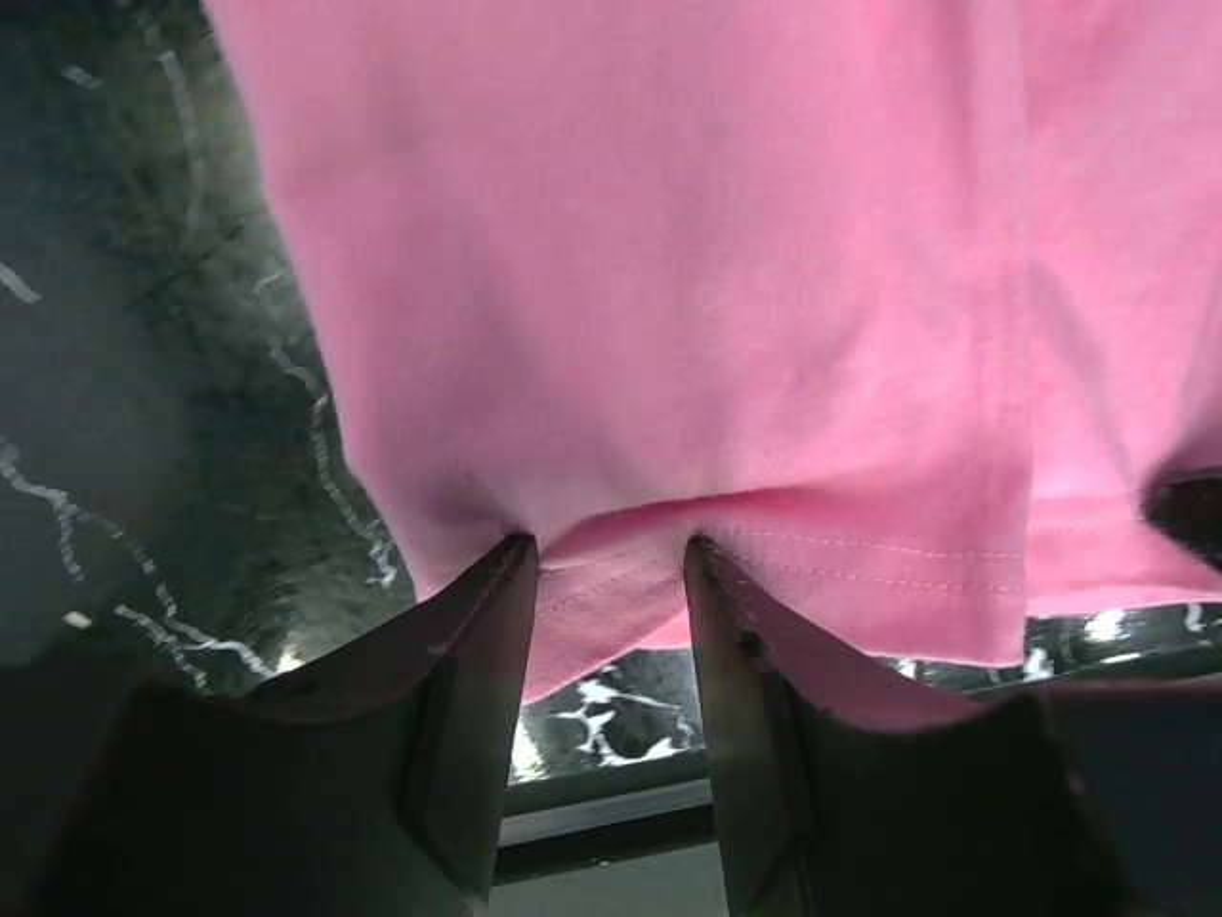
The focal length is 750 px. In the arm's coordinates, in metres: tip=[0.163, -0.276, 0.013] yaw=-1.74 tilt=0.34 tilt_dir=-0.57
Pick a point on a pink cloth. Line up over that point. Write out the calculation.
Pink cloth: pixel (837, 287)
Going straight down, the gripper lands at: (604, 562)
Error right in the image ~ 0.036 m
Error up in the image ~ 0.057 m
Image right, in the arm's axes = (cos(yaw), sin(yaw)) = (cos(-1.74), sin(-1.74)) = (-0.168, -0.986)
Image up, in the arm's axes = (-sin(yaw), cos(yaw)) = (0.986, -0.168)
Move = error right * image right + error up * image up = 0.036 * (-0.168, -0.986) + 0.057 * (0.986, -0.168) = (0.050, -0.045) m
New position = tip + move = (0.163, -0.276) + (0.050, -0.045) = (0.213, -0.321) m
Length of the move = sqrt(0.050**2 + (-0.045)**2) = 0.067 m
Lined up before moving (within 0.02 m)? 0.067 >= 0.02, so no
